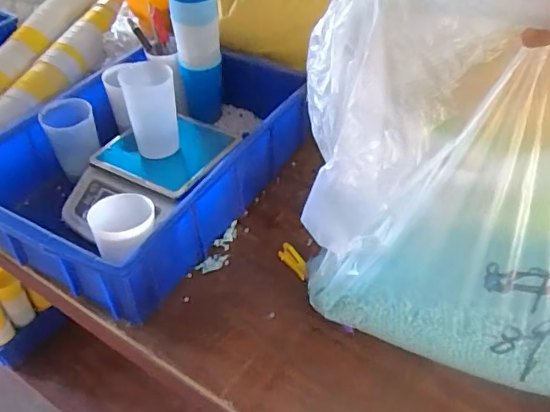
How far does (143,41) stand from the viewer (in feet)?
2.478

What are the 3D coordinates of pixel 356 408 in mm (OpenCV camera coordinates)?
(76, 190, 468)

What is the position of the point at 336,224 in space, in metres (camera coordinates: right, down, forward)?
(0.054, 0.016, 0.440)

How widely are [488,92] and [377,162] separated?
9.5 centimetres

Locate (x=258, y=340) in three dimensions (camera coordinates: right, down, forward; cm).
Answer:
(-1.7, 14.0, 52.6)

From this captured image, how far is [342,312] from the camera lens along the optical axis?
1.604 feet

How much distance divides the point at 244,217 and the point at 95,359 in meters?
0.865

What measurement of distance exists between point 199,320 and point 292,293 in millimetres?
108

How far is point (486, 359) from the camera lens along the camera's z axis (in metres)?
0.446

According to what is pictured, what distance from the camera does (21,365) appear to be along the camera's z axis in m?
1.296

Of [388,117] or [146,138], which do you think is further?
[146,138]

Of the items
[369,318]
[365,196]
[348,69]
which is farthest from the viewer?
[369,318]

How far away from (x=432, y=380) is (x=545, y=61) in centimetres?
30.8

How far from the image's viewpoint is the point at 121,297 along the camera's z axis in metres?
0.500

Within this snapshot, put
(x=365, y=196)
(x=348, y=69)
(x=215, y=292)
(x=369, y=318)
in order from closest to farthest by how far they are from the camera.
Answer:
(x=348, y=69) < (x=365, y=196) < (x=369, y=318) < (x=215, y=292)

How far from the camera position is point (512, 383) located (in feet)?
1.485

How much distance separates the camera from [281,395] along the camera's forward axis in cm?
47.8

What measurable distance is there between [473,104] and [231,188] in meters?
0.300

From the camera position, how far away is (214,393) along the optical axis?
484mm

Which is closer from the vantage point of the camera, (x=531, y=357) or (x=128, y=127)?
(x=531, y=357)

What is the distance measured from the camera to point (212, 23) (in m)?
0.660

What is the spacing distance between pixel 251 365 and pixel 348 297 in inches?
4.74
